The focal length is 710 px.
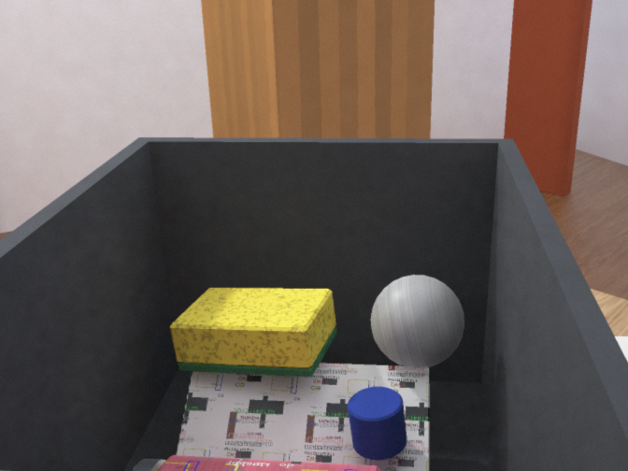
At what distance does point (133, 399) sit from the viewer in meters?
0.548

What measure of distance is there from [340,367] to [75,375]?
180mm

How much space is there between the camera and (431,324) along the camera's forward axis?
1.560 feet

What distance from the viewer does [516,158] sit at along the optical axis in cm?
49.8

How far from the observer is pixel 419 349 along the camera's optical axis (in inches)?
18.88

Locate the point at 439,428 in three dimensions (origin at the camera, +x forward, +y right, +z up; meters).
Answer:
(0.564, 0.101, -0.154)

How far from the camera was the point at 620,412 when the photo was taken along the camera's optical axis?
0.758 ft

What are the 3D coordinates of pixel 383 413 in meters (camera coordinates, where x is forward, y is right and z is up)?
(0.442, 0.044, -0.111)

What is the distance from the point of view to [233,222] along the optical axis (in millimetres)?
589

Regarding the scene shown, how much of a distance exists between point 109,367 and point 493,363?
0.932ft

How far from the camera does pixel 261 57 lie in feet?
5.499

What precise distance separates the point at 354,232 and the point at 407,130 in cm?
155.1

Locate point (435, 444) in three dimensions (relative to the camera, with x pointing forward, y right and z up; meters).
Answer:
(0.547, 0.095, -0.162)

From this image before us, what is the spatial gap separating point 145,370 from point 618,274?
89.65 inches

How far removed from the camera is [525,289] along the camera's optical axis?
0.405 metres

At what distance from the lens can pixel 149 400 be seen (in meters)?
0.584

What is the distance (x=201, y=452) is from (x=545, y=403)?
0.245 metres

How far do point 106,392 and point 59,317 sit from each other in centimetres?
9.3
